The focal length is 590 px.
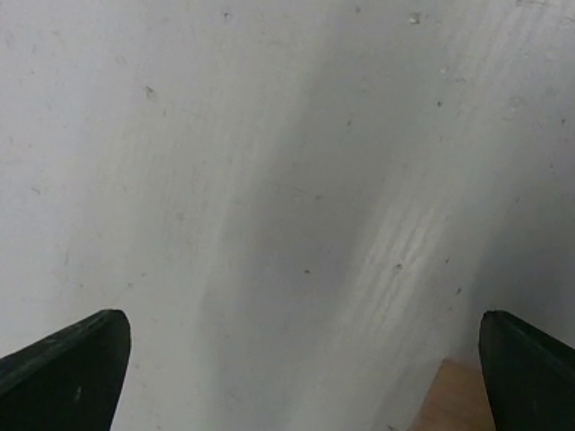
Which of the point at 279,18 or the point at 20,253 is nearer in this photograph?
the point at 279,18

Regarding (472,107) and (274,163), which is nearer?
(472,107)

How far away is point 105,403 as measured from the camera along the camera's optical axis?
0.449ft

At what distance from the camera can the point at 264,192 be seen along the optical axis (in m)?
0.176

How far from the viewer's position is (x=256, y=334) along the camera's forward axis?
18.9cm

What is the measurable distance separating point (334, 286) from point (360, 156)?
40 mm

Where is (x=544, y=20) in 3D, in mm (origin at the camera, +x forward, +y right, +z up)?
(137, 61, 46)

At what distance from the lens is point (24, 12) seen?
0.200 meters

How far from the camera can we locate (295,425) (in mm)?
190

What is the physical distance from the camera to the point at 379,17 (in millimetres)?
151

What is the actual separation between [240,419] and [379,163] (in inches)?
4.05

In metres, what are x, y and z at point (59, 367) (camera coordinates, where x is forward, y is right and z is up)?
(0.113, -0.044, -0.029)

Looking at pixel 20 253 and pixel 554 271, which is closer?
pixel 554 271

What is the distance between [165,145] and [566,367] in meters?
0.134

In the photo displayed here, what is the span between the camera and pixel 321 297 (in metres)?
0.176

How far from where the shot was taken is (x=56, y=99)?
7.96 inches

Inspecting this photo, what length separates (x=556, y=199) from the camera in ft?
0.463

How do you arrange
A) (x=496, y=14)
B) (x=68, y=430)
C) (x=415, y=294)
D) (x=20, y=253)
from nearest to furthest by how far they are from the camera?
1. (x=68, y=430)
2. (x=496, y=14)
3. (x=415, y=294)
4. (x=20, y=253)

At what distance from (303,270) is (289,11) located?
7.3cm

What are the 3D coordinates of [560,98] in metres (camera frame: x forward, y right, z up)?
(0.137, 0.066, 0.028)

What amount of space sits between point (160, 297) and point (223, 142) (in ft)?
0.198

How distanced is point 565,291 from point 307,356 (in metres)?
0.079

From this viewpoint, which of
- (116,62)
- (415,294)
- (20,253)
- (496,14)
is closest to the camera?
(496,14)
